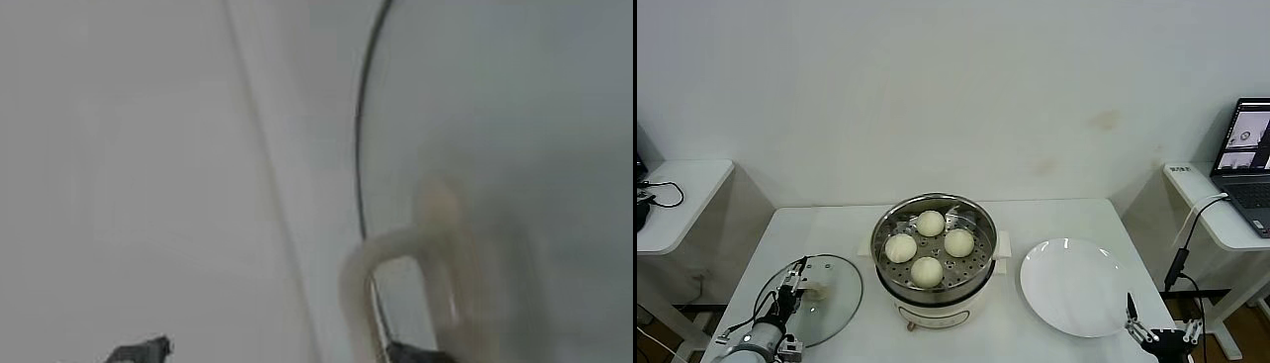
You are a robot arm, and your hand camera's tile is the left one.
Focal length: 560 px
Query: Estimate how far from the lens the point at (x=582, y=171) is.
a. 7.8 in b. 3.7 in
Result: a
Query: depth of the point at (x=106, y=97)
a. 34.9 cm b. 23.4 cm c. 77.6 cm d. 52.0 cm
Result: d
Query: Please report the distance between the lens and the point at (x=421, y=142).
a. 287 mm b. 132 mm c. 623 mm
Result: a
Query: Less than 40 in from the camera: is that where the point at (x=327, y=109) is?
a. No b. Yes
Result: b
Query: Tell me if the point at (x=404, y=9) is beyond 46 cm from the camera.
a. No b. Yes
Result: a
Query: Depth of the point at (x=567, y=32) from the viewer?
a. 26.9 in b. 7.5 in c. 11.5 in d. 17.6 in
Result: b
